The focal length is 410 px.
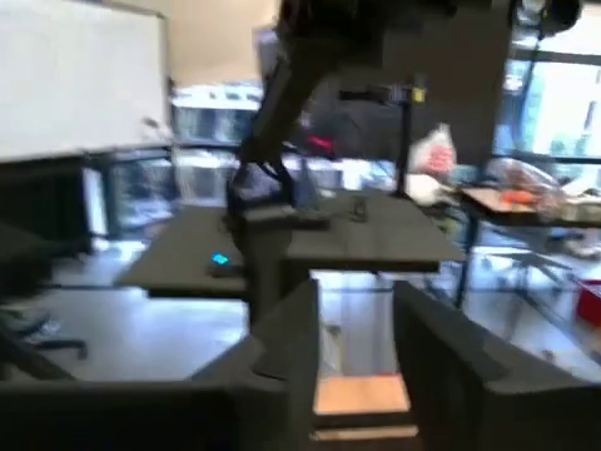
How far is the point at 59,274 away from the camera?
9.323 feet

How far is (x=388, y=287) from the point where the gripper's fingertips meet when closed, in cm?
289.8

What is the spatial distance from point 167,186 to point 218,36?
3.803ft

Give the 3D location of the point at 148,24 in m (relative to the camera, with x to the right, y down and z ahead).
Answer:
(-0.976, -1.292, 2.635)

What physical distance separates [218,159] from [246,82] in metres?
0.620

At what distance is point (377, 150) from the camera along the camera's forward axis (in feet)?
10.224

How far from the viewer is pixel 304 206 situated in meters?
1.077

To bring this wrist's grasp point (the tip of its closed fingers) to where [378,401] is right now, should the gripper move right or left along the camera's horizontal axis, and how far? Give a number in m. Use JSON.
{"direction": "right", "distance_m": 0.128}

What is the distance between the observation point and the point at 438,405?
0.228ft

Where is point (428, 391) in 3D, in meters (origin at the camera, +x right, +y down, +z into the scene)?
(0.024, 0.031, 0.074)

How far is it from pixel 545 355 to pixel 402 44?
227.8 centimetres

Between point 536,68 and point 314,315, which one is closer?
point 314,315

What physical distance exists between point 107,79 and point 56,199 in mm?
819

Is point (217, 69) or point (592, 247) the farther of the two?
point (592, 247)

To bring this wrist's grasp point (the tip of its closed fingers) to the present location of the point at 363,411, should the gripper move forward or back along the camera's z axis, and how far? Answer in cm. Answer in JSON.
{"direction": "forward", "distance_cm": 59.8}

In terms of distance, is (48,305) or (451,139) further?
(451,139)

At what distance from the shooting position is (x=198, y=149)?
314.2cm

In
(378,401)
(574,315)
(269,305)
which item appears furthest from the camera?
(574,315)

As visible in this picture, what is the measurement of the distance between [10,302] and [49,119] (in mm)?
1093

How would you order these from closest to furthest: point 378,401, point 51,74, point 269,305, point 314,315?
point 314,315, point 269,305, point 378,401, point 51,74

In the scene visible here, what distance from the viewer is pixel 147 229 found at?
325.9 centimetres

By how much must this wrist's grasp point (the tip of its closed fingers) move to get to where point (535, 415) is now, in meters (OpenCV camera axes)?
(0.011, 0.002, -0.065)

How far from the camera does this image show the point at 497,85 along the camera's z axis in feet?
10.059

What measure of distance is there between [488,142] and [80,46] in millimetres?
2928

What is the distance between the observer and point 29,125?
226.5cm

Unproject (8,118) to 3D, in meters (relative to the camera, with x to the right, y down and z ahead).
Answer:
(-1.533, -0.562, 2.178)

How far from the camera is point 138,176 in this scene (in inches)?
122.58
